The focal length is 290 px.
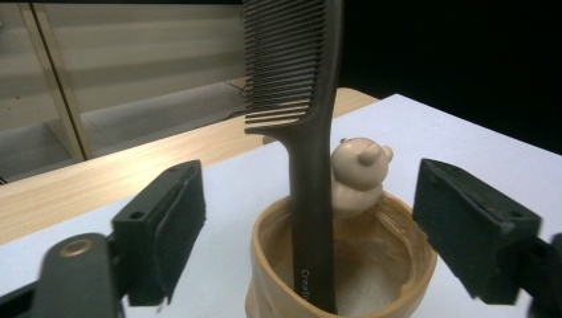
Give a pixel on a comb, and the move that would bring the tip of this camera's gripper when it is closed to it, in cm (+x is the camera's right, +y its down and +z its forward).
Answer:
(301, 133), offset (-0.1, -1.8, 0.8)

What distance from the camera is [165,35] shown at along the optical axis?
1.247 meters

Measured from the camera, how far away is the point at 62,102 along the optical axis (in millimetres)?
1095

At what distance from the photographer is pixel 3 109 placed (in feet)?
3.200

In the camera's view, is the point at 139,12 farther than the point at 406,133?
Yes

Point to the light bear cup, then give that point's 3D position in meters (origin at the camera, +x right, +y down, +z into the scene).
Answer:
[345,264], at (0.037, 0.061, 0.165)

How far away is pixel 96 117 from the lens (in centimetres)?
157.8

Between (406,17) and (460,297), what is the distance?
0.735 m

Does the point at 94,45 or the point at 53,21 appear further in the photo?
the point at 94,45

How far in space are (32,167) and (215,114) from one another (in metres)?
0.923

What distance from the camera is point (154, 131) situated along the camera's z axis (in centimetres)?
155.1

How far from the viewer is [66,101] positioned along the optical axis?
1.104m

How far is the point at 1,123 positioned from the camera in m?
0.991

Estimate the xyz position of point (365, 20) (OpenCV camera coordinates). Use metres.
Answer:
(0.248, -0.411, 0.847)

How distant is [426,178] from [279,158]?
0.673 feet

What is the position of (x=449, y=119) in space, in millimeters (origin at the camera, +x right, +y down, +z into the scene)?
(248, -58, 422)

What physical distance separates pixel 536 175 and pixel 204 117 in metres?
1.634

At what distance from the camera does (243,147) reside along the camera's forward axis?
33.9cm

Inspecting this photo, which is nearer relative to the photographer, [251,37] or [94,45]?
[251,37]
